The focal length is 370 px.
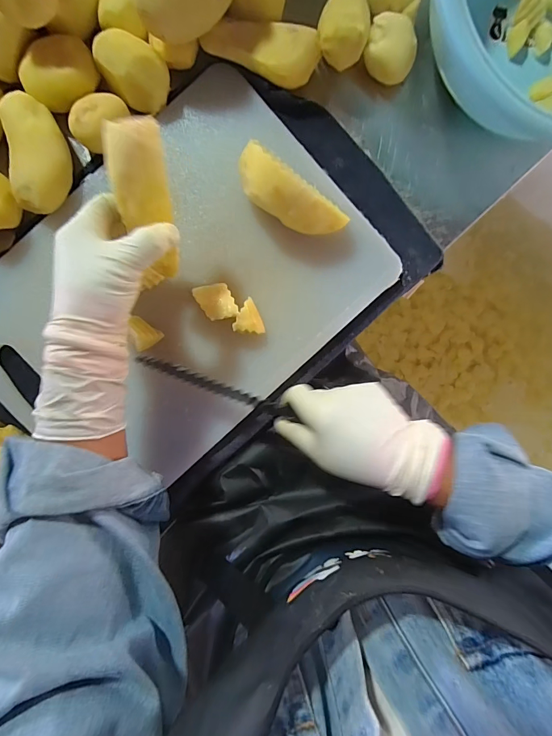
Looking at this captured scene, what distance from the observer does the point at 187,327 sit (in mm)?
377

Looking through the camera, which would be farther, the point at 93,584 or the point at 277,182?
the point at 277,182

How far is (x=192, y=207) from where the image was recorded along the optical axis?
369 millimetres

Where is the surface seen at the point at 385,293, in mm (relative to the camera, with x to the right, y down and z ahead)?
(113, -77, 385)

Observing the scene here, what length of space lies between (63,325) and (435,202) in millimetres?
369

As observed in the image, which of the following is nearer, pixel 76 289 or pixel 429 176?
pixel 76 289

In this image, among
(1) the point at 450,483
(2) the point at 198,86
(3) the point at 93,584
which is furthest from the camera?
(2) the point at 198,86

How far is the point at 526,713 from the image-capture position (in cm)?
15.7

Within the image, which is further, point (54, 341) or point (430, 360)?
point (430, 360)

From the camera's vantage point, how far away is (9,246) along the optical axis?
0.36m

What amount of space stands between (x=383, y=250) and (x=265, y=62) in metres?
0.20

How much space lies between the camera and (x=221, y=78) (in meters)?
0.36

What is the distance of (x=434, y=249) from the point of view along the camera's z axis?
391 millimetres

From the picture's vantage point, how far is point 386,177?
38.5cm

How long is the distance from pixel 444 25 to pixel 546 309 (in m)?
0.77

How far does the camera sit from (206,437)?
0.38 metres

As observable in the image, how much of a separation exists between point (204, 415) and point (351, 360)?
0.577 ft

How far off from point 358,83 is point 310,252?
7.12 inches

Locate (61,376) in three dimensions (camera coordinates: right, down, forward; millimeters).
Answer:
(-144, 6, 250)

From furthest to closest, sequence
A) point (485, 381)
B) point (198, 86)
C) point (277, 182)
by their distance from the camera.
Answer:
1. point (485, 381)
2. point (198, 86)
3. point (277, 182)

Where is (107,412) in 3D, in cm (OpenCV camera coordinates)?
(-12.2, 3.2, 26.8)

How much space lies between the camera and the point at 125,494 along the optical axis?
25.2 centimetres

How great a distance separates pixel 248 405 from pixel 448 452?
18.5 cm
